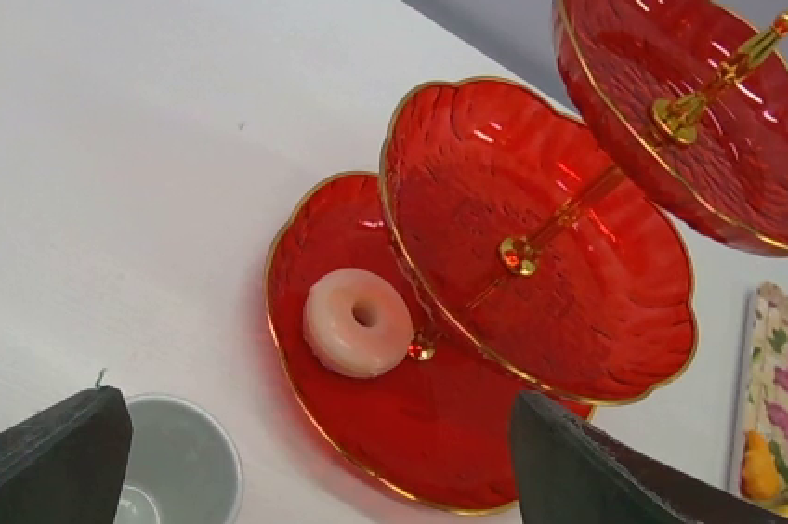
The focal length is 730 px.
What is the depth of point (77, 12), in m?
0.49
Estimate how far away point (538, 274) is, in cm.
39.2
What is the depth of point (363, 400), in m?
0.43
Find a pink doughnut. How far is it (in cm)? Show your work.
Position in the image: (359, 333)
Edges: (330, 272), (380, 372)
Size in the image = sqrt((380 - 330)**2 + (372 - 272)**2) = 112 px
Actual size ~ 6.7 cm
Distance from the camera = focal length * actual size / size in the image = 730 * 6.7 / 112 = 43.7 cm
